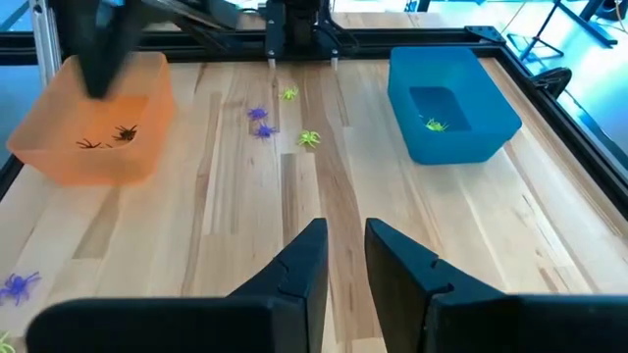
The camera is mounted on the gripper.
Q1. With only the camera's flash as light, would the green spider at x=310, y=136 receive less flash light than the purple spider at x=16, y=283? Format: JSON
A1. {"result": "yes"}

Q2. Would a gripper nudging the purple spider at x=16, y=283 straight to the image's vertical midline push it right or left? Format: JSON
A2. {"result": "right"}

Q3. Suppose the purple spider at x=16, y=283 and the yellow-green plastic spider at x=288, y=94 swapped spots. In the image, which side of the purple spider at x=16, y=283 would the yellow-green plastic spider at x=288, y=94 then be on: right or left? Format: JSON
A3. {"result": "left"}

